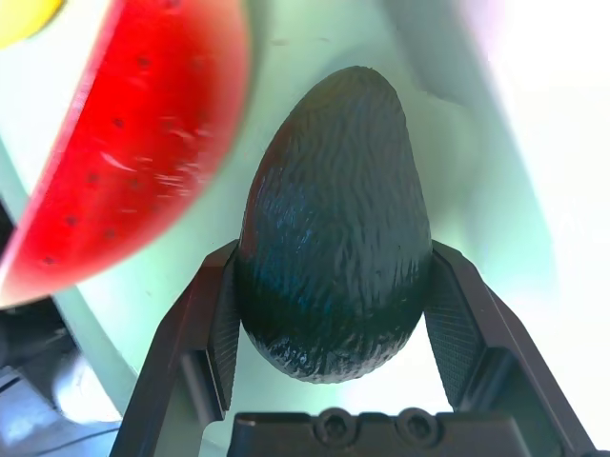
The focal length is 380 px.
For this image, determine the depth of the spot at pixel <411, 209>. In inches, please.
Roughly 3.6 in
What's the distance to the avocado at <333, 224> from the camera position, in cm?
Roughly 8.6 cm
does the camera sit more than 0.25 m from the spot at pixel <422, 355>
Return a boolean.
False
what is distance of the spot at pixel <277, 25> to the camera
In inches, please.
Roughly 5.4 in
